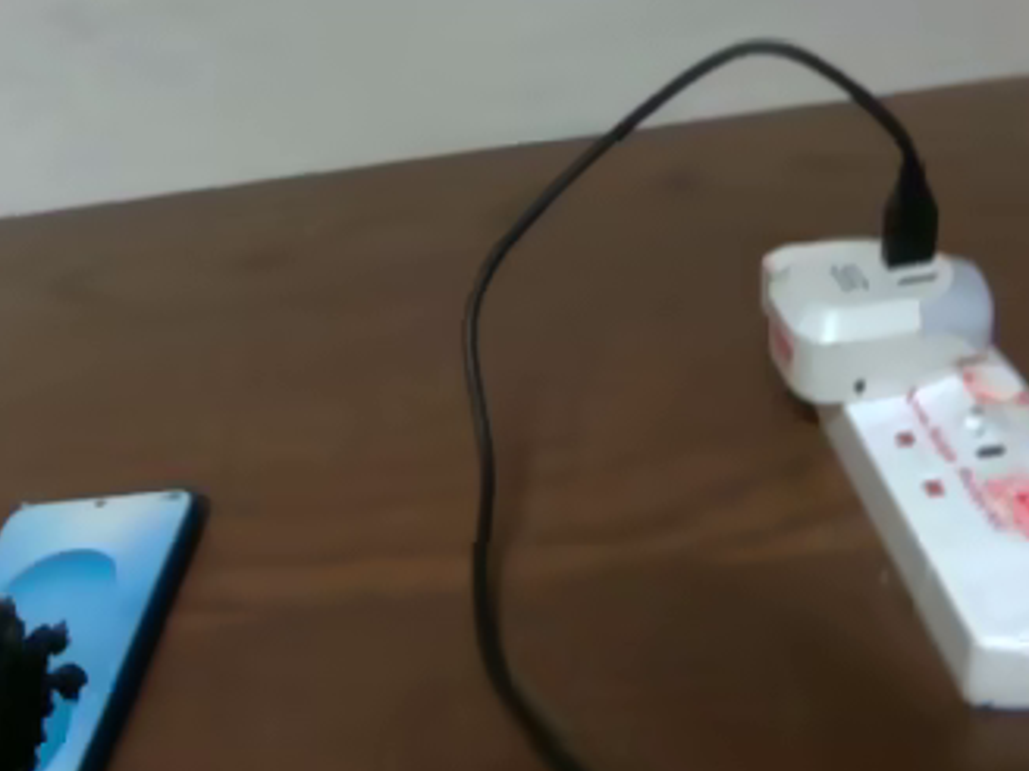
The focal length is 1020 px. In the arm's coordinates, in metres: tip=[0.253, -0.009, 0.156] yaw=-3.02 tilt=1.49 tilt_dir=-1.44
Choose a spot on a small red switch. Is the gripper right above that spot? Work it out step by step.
Small red switch: pixel (1002, 377)
Where the gripper would land: below the image
Error right in the image ≈ 0.149 m
Error up in the image ≈ 0.215 m
Image right, in the arm's axes = (cos(yaw), sin(yaw)) = (cos(-3.02), sin(-3.02)) = (-0.993, -0.121)
Image up, in the arm's axes = (-sin(yaw), cos(yaw)) = (0.121, -0.993)
Move = error right * image right + error up * image up = 0.149 * (-0.993, -0.121) + 0.215 * (0.121, -0.993) = (-0.122, -0.232) m
Target = tip + move = (0.253, -0.009) + (-0.122, -0.232) = (0.131, -0.241) m
Length of the move = sqrt((-0.122)^2 + (-0.232)^2) = 0.262 m
Lined up (within 0.02 m)? 0.262 >= 0.02, so no
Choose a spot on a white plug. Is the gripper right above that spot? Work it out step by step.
White plug: pixel (870, 305)
Where the gripper would land: below the image
Error right in the image ≈ 0.106 m
Error up in the image ≈ 0.221 m
Image right, in the arm's axes = (cos(yaw), sin(yaw)) = (cos(-3.02), sin(-3.02)) = (-0.993, -0.121)
Image up, in the arm's axes = (-sin(yaw), cos(yaw)) = (0.121, -0.993)
Move = error right * image right + error up * image up = 0.106 * (-0.993, -0.121) + 0.221 * (0.121, -0.993) = (-0.079, -0.232) m
Target = tip + move = (0.253, -0.009) + (-0.079, -0.232) = (0.174, -0.241) m
Length of the move = sqrt((-0.079)^2 + (-0.232)^2) = 0.245 m
Lined up (within 0.02 m)? 0.245 >= 0.02, so no
